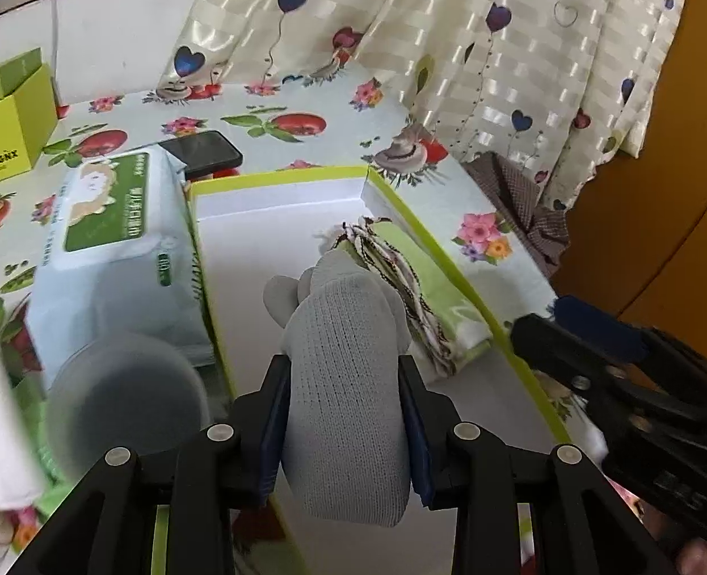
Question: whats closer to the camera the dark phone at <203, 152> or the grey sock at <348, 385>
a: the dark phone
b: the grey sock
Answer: b: the grey sock

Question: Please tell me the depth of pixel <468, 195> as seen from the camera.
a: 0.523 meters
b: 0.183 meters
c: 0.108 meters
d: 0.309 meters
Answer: d: 0.309 meters

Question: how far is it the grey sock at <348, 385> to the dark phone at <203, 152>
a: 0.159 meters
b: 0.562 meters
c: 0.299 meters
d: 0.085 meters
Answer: c: 0.299 meters

